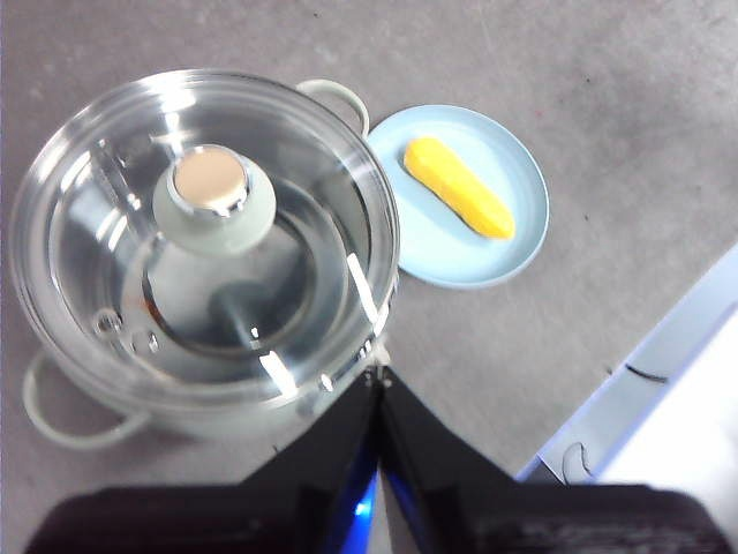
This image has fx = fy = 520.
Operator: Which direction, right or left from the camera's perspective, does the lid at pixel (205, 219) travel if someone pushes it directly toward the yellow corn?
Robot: Right
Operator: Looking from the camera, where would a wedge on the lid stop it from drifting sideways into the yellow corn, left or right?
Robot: Right
